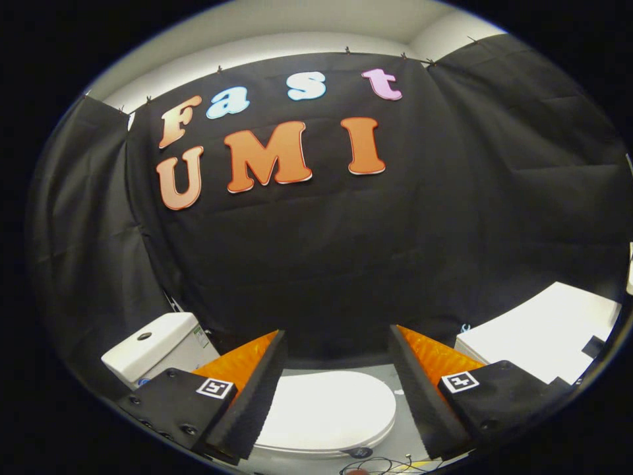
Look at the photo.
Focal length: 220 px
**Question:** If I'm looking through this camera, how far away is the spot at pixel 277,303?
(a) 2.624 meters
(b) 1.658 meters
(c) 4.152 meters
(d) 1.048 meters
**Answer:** (d)

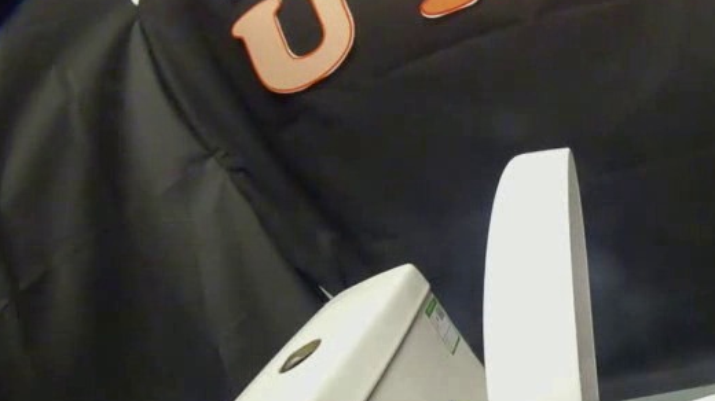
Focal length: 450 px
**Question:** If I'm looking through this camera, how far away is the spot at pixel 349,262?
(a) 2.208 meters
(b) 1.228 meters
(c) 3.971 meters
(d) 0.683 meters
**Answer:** (b)

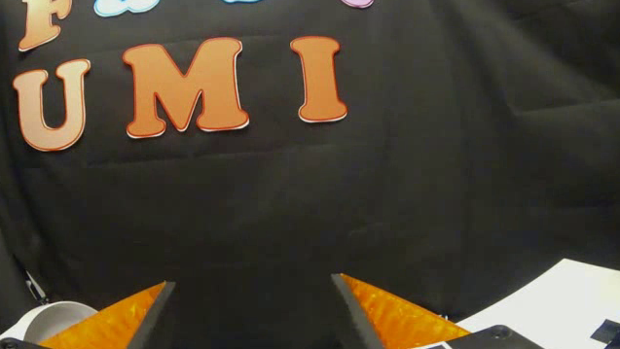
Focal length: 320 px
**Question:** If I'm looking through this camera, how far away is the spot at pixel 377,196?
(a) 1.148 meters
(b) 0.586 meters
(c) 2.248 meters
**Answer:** (a)

